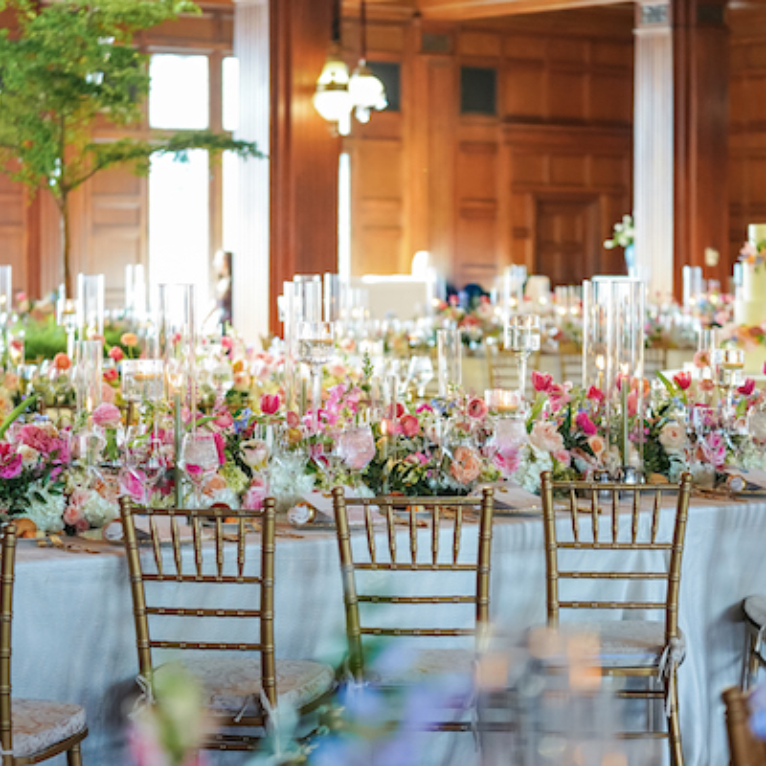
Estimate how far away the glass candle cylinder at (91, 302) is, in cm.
700.0
